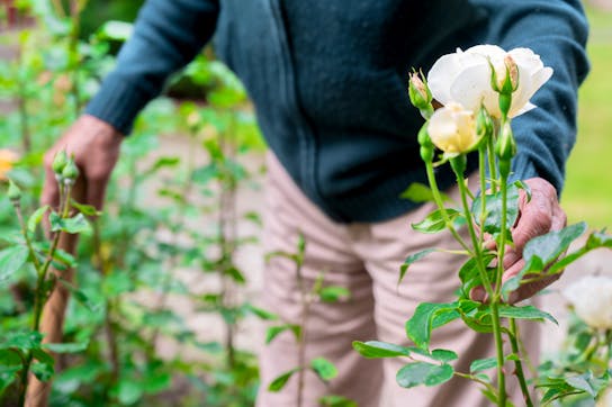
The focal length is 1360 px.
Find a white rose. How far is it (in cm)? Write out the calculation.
Position in the image: (478, 74)
Opposite edges: (428, 79), (551, 74)
Size in pixels = √((551 - 428)² + (79 - 74)²) = 123 px
Real size ≈ 10.0 cm
Depth = focal length × real size / size in pixels = 1360 × 10.0 / 123 = 110.6 cm
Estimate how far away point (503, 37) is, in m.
1.463
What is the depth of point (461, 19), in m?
1.507
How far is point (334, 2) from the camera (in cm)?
156.9
